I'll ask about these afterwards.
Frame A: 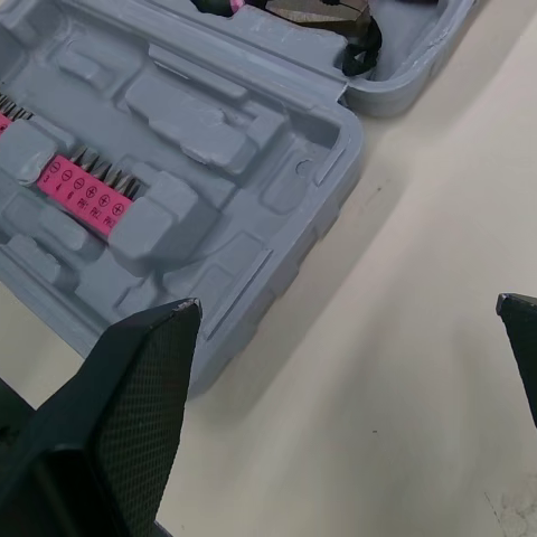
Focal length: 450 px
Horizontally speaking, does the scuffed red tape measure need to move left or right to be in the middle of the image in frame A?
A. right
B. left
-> A
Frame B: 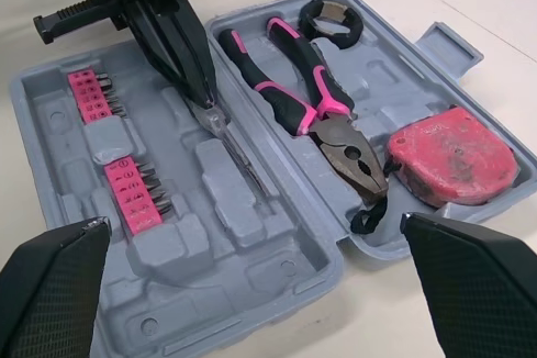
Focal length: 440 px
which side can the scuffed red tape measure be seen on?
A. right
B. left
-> A
